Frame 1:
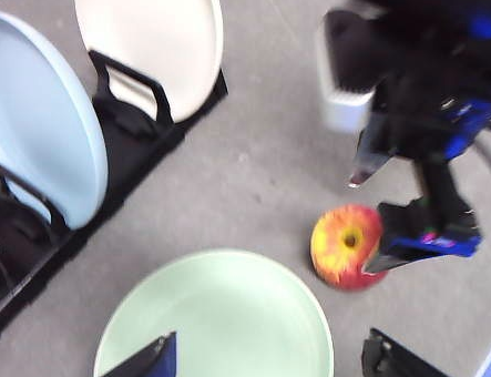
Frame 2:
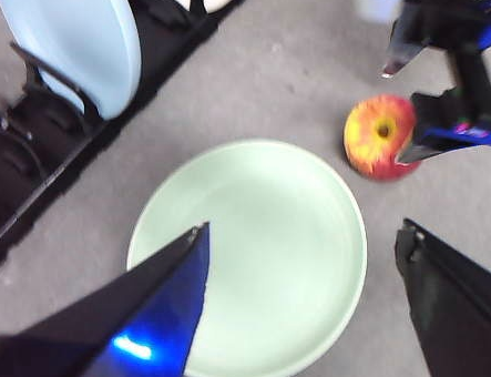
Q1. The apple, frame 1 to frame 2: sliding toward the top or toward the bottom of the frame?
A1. toward the top

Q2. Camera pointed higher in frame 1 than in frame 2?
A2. yes

